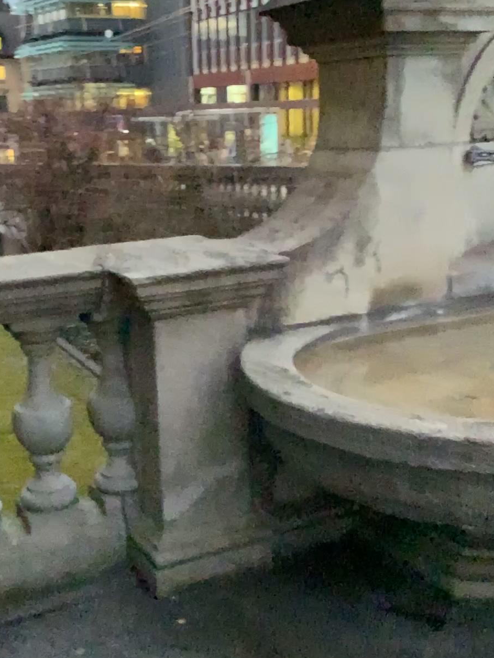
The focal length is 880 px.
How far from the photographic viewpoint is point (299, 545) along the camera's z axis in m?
2.99

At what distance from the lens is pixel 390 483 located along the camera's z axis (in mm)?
2141

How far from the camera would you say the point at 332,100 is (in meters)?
3.03

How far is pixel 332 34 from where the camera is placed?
2.96 m

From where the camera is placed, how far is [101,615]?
2698mm

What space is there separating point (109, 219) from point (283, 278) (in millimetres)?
637

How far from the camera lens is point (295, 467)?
2.41 metres

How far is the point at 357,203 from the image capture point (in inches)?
117

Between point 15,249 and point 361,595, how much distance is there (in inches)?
61.1

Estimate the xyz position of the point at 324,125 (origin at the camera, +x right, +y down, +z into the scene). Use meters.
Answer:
(0.27, -0.71, 3.06)

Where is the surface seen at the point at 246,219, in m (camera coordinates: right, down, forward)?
(0.00, -0.37, 2.99)

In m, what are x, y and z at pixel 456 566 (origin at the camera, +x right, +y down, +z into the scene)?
(0.65, 0.74, 2.80)

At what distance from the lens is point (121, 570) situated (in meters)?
2.91

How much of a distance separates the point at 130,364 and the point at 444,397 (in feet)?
3.69

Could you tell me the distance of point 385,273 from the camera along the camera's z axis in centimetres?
305

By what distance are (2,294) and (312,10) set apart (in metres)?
1.42
